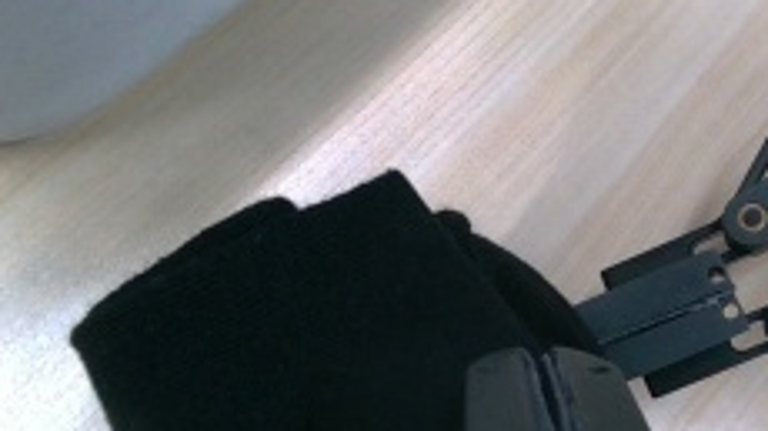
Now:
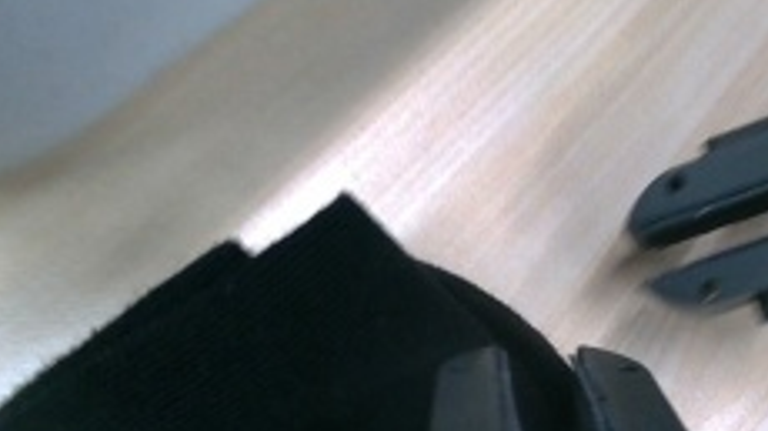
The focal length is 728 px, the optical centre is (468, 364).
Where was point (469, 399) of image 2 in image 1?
moved
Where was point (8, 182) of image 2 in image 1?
[52, 139]
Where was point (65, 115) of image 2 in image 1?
[107, 79]
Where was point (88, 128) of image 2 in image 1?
[123, 92]
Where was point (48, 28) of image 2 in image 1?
[103, 0]
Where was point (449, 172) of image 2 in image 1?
[450, 139]
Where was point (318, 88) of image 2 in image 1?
[332, 59]
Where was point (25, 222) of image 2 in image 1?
[68, 176]
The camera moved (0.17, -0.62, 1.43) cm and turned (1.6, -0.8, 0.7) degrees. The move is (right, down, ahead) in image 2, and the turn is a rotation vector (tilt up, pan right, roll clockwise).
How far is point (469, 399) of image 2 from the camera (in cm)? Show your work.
Same point in image 1: it moved, so can't triangulate
Depth by eye ≈ 8.9 cm
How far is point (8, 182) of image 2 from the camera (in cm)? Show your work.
Same point in image 1: (52, 139)
Lens distortion: small
Without the rotation = (52, 139) rotated by (-1.6, 0.8, -0.7) degrees = (66, 168)
Parallax in x = 66 - 8 = 58 px
Pixels from centre = 66 - 468 = -402 px
Depth = (focal length · move right - pixels from centre · move ahead) / parallax = (728 · 0.17 - (-402) · 1.43) / 58 = (123.76 - (-574.86)) / 58 = 698.62 / 58 = 12.0 cm
